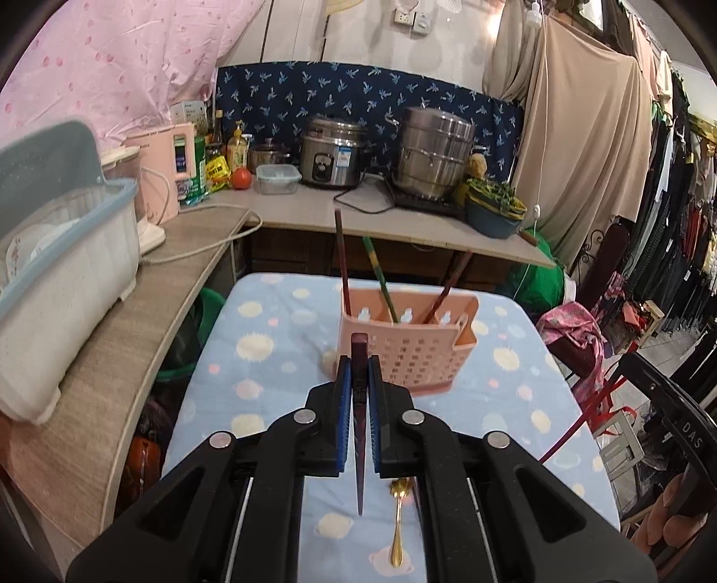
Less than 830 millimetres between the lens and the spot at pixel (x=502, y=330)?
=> yes
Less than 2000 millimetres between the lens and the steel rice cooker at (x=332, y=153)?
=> yes
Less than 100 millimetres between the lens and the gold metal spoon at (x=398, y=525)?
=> no
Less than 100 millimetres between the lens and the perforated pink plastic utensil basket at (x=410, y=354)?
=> no
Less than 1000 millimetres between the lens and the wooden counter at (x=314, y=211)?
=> yes
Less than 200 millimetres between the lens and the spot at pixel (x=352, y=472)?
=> no
